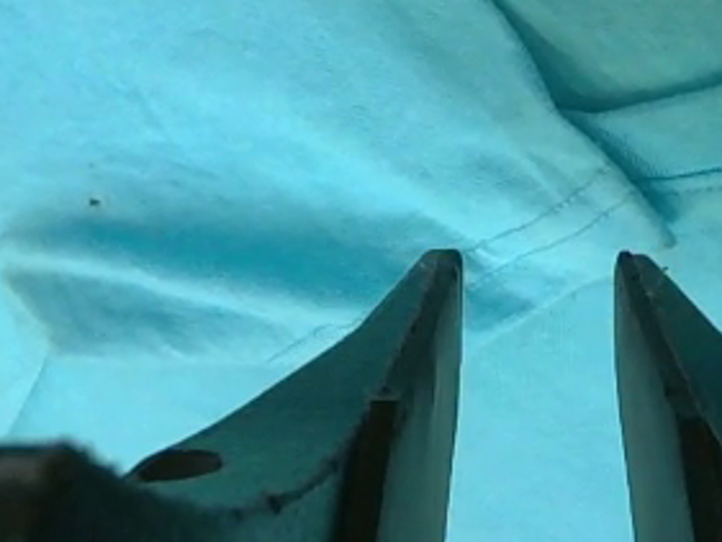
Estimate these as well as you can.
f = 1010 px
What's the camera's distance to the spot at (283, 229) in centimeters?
22.6 cm
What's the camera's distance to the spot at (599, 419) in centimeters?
22.8 cm
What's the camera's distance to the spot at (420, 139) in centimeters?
19.2 cm
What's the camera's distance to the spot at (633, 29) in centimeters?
16.0 cm
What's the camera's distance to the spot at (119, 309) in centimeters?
25.8 cm
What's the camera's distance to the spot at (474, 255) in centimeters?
20.8 cm
